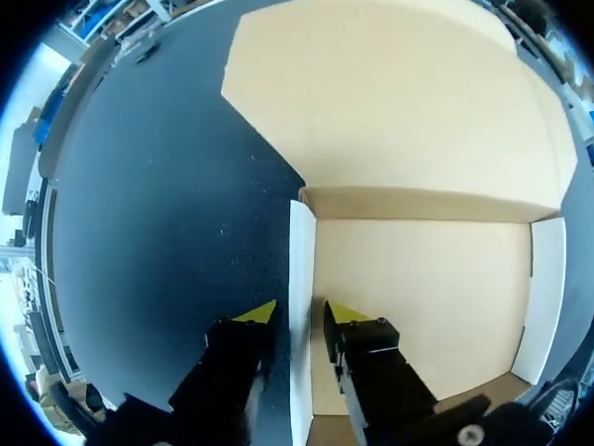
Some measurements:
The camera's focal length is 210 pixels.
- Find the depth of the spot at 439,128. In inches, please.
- About 4.4 in.
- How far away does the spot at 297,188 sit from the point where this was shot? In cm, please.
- About 12.2 cm.
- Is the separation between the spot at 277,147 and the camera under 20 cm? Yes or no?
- Yes.
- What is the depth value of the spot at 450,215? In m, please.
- About 0.105 m.
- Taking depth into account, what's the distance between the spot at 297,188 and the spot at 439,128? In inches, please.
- About 4.4 in.
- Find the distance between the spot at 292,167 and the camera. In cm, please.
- About 12.4 cm.
